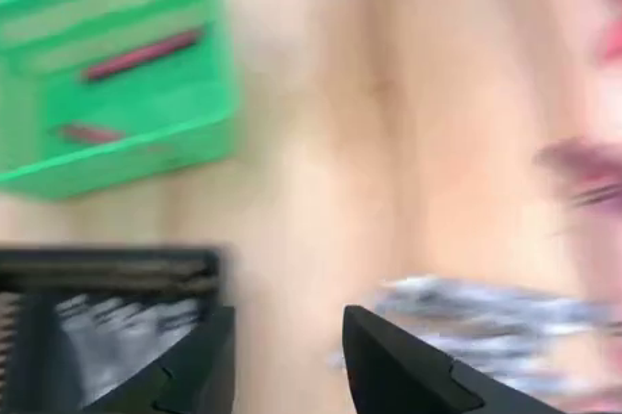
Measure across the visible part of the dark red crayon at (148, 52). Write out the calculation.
Real size ~ 8.0 cm
Opposite edges: (83, 76), (200, 34)
Apparent size = sqrt((200 - 83)**2 + (76 - 34)**2) = 124 px
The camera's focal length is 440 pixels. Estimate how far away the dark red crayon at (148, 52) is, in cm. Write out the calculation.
Distance = focal length * real size / apparent size = 440 * 8.0 / 124 = 28.4 cm
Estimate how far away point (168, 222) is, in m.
0.25
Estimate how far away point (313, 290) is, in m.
0.22
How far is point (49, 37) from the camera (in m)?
0.26
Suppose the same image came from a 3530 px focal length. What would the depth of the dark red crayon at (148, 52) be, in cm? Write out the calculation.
Distance = focal length * real size / apparent size = 3530 * 8.0 / 124 = 227.7 cm
